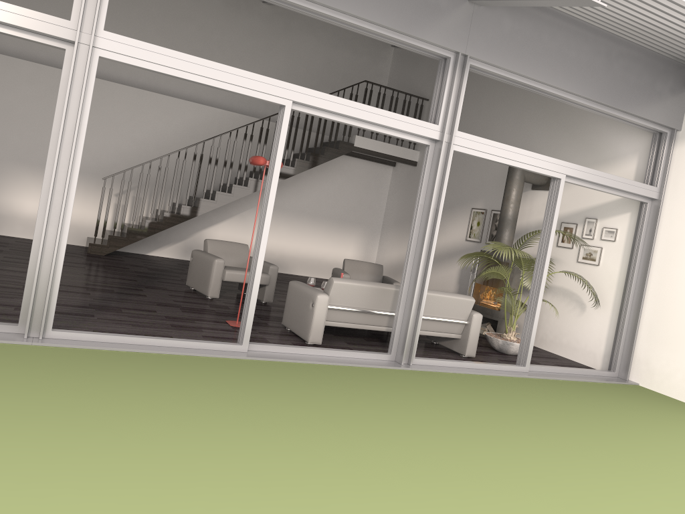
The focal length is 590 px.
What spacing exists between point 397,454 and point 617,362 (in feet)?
15.8

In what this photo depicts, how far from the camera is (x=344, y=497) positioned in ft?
9.18

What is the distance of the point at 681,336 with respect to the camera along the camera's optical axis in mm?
6681

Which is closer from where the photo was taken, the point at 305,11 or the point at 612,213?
the point at 305,11

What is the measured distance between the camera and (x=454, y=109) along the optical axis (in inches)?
227

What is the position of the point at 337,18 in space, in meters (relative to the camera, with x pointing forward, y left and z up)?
(5.18, 0.04, 1.88)

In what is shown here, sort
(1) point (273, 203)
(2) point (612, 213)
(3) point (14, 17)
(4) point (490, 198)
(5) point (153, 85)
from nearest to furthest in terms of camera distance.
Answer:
(3) point (14, 17) < (1) point (273, 203) < (2) point (612, 213) < (4) point (490, 198) < (5) point (153, 85)

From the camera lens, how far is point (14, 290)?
5967mm

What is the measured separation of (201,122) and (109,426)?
896 centimetres

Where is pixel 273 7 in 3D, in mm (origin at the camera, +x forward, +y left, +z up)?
(12760, 1476, 4884)

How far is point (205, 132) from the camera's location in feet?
37.5

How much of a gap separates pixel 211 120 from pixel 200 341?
7.31 m

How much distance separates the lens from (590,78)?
21.0 feet

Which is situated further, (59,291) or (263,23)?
(263,23)

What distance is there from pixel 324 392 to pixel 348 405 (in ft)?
0.92

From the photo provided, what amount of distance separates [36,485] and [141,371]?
68.5 inches

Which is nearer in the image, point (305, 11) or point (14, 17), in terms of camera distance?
point (14, 17)

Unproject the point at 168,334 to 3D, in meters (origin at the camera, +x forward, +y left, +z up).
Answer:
(5.31, 1.56, -0.90)

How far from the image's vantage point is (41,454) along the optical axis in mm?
2682

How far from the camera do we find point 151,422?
3.27 meters

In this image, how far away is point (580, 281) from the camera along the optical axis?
7763 mm

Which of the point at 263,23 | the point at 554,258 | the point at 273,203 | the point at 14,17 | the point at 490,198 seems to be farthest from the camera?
the point at 263,23

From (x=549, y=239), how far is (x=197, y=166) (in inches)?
284
